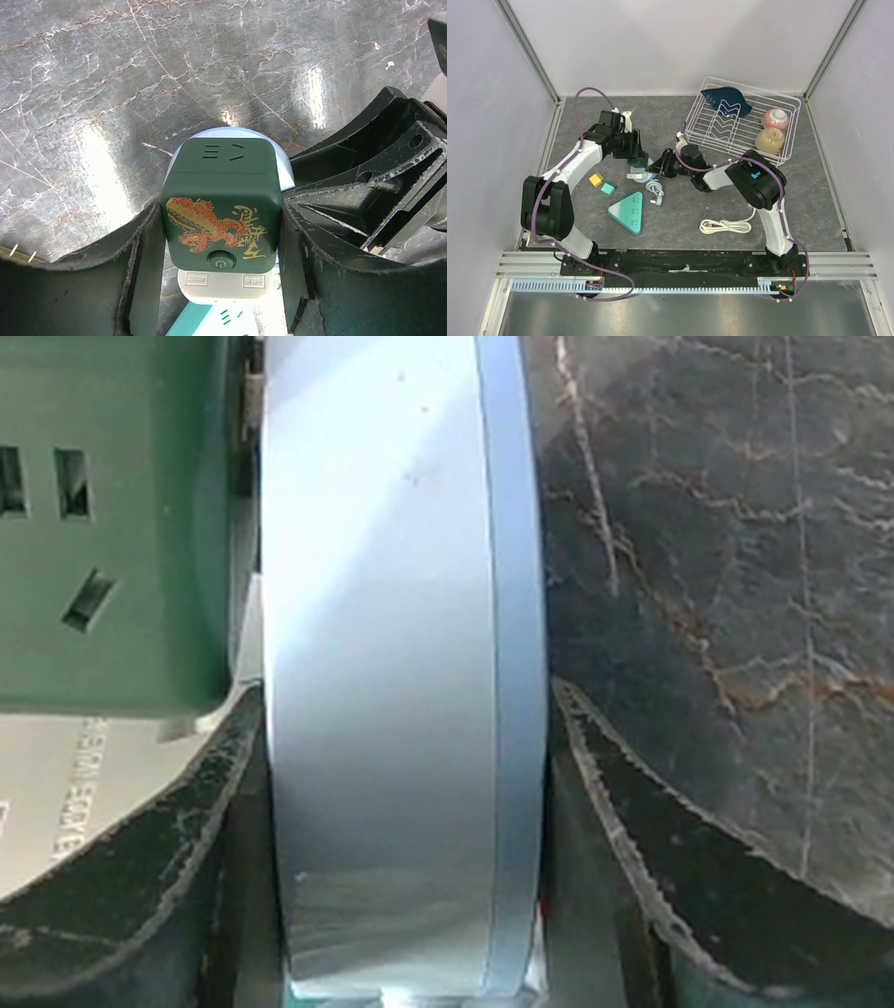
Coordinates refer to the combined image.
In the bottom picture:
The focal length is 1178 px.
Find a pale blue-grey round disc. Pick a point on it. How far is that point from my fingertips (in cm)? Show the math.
Where the fingertips would meet: at (423, 710), depth ≈ 14.9 cm
Pale blue-grey round disc: at (400, 605), depth ≈ 11.4 cm
Forward = object depth - fingertip depth = 11.4 - 14.9 = -3.5 cm
Right of the fingertips ≈ -0.2 cm
Down from the fingertips ≈ -1.5 cm
Straight-line distance = √(forward² + right² + down²) = √((-3.5)² + (-0.2)² + (-1.5)²) = 3.8 cm
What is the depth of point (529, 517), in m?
0.116
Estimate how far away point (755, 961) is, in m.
0.068
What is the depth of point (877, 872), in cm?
14.0
